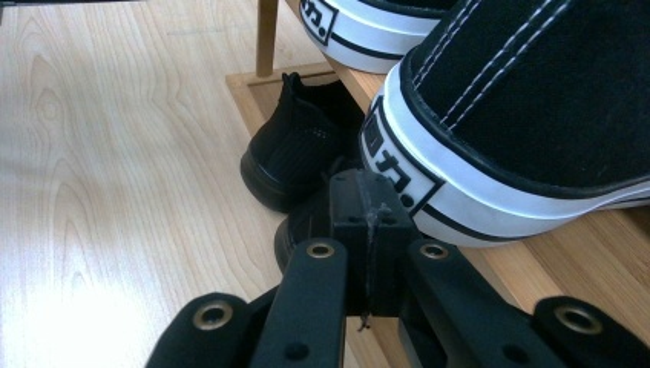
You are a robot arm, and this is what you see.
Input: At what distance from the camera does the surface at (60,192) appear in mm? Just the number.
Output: 292
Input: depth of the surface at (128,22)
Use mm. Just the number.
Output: 429
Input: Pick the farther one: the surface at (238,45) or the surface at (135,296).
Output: surface at (238,45)
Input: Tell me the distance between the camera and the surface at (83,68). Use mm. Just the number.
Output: 372
